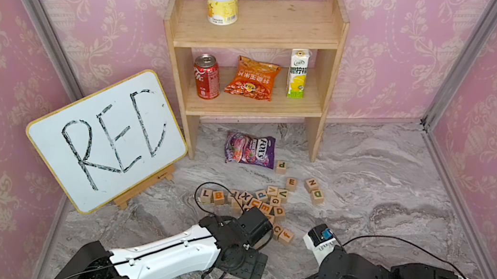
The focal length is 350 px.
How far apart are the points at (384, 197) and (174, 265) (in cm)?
73.2
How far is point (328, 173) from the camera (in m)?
1.09
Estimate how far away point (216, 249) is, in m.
0.58
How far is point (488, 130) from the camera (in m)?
0.98
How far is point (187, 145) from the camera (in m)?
1.06
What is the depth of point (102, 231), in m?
0.97
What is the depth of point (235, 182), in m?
1.07
